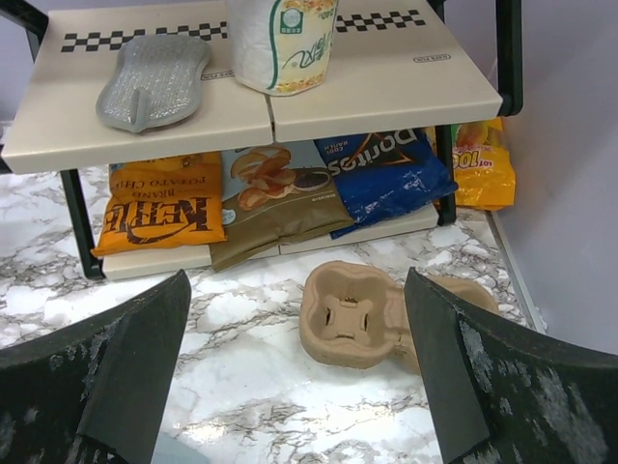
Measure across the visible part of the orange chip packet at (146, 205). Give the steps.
Real size ≈ 15.0 cm
Edges: (106, 210), (221, 196)
Size in pixels = √((221 - 106)² + (210 - 196)²) = 116 px
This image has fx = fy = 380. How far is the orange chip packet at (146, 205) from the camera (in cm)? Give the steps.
Distance from the camera = focal length × real size / size in pixels = 380 × 15.0 / 116 = 49.1 cm
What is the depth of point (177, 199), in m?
0.505
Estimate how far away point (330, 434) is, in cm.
41.5
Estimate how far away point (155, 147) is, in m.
0.335
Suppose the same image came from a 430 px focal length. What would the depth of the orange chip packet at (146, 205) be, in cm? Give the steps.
Distance from the camera = focal length × real size / size in pixels = 430 × 15.0 / 116 = 55.6 cm
